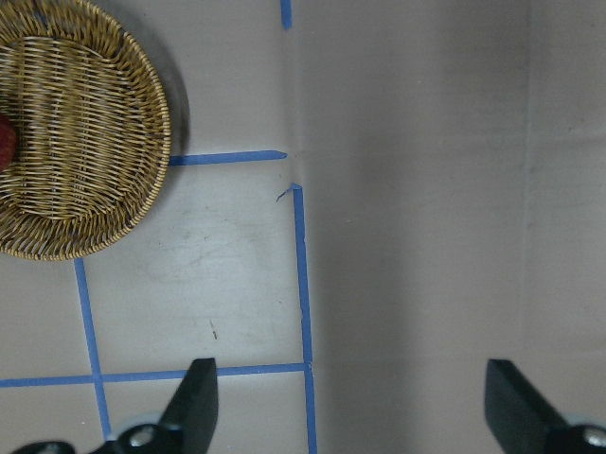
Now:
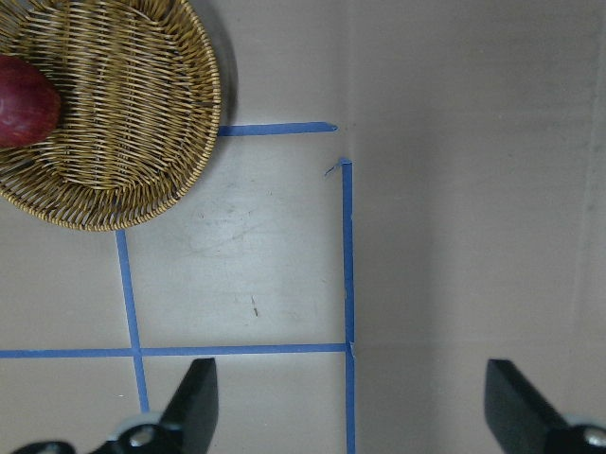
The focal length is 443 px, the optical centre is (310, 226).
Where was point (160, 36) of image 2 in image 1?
[113, 72]
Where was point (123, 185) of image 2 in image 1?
[80, 215]
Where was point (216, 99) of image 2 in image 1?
[166, 132]
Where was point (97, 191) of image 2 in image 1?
[54, 221]
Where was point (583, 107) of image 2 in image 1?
[517, 131]
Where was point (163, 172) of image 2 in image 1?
[118, 201]
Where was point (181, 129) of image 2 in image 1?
[135, 159]
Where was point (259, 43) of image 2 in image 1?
[209, 77]
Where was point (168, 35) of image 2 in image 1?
[120, 71]
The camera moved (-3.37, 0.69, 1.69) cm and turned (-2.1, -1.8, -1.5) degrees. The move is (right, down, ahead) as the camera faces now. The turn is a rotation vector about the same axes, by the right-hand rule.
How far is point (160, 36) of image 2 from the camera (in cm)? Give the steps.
Same point in image 1: (113, 72)
Lens distortion: small
With the camera's turn undone = (113, 72) rotated by (2.1, 1.8, 1.5) degrees = (131, 51)
Disparity in x = 131 - 160 = -29 px
Pixels from centre = 131 - 310 = -179 px
Depth = (focal length * move right - pixels from centre * move ahead) / disparity = (443 * (-3.37) - (-179) * 1.69) / (-29) = (-1492.91 - (-302.51)) / (-29) = -1190.4 / (-29) = 41.0 cm
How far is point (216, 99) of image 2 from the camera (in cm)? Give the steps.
Same point in image 1: (166, 132)
Lens distortion: small
With the camera's turn undone = (166, 132) rotated by (2.1, 1.8, 1.5) degrees = (183, 112)
Disparity in x = 183 - 216 = -33 px
Pixels from centre = 183 - 310 = -127 px
Depth = (focal length * move right - pixels from centre * move ahead) / disparity = (443 * (-3.37) - (-127) * 1.69) / (-33) = (-1492.91 - (-214.63)) / (-33) = -1278.28 / (-33) = 38.7 cm
